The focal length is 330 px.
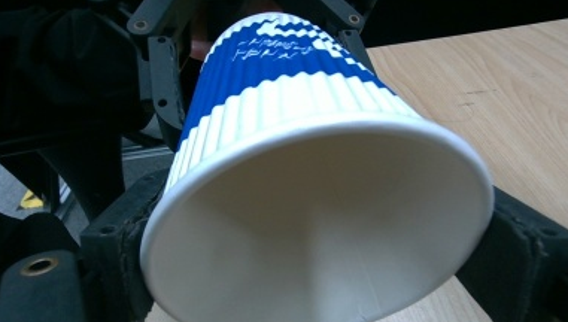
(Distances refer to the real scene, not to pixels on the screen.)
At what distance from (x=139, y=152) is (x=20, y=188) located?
45.9 centimetres

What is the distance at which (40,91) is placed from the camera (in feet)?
0.982

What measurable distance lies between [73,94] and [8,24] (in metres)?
0.073

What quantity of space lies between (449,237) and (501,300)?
16 millimetres

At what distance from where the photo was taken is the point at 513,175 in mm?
253

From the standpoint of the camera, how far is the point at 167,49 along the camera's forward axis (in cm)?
11.8

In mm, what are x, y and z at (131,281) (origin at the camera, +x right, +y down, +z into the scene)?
(-31, 24, 64)

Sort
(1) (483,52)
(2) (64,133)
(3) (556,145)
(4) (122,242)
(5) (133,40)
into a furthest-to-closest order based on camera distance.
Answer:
1. (1) (483,52)
2. (2) (64,133)
3. (3) (556,145)
4. (5) (133,40)
5. (4) (122,242)

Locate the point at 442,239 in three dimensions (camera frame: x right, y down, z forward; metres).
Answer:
(0.036, 0.018, 0.073)

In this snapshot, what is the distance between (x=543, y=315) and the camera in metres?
0.064

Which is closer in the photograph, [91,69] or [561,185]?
[561,185]

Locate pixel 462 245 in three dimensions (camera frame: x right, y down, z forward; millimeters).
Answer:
(39, 18, 71)

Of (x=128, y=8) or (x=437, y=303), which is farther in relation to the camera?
(x=437, y=303)

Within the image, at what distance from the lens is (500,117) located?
0.309 m

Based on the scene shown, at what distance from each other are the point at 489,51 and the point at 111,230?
1.586 feet

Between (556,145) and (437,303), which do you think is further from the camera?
(556,145)

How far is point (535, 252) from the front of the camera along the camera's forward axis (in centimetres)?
5.8

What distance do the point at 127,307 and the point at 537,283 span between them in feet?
0.262

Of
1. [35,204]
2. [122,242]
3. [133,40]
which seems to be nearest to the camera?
[122,242]

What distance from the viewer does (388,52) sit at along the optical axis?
0.447 m

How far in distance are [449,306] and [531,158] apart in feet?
0.515

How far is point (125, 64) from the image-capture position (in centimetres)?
28.2

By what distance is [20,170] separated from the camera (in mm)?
1006
